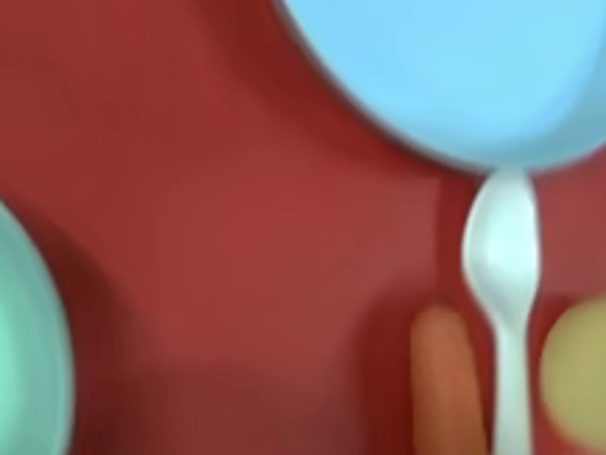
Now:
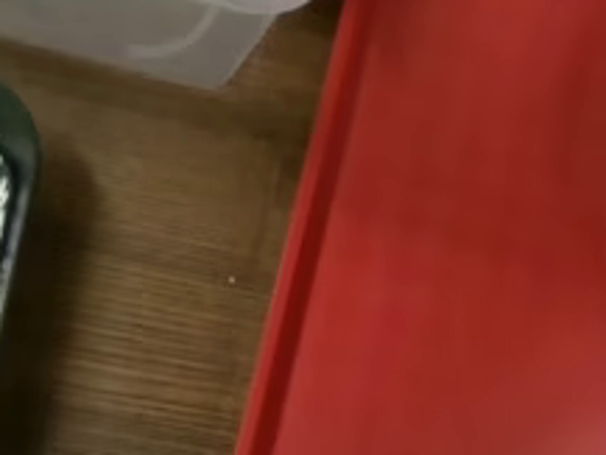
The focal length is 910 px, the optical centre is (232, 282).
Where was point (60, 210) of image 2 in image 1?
out of view
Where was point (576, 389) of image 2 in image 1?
[264, 179]
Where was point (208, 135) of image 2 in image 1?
out of view
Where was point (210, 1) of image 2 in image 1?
out of view
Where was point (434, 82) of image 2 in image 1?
out of view
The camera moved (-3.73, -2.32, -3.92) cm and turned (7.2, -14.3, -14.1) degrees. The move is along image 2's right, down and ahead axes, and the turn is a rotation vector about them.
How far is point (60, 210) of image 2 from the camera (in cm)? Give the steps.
Match in image 1: out of view, so can't triangulate
Estimated depth ≈ 30.5 cm
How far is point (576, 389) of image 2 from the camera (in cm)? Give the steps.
Match in image 1: (264, 179)
Lens distortion: small
With the camera's turn undone = (264, 179) rotated by (-7.2, 14.3, 14.1) degrees = (507, 331)
Shift in x = 507 - 576 = -69 px
Pixels from centre = 507 - 232 = 275 px
Depth = (focal length × move right - pixels from centre × move ahead) / shift = (910 × (-3.73) - 275 × (-3.92)) / (-69) = (-3394.3 - (-1078)) / (-69) = -2316.3 / (-69) = 33.6 cm
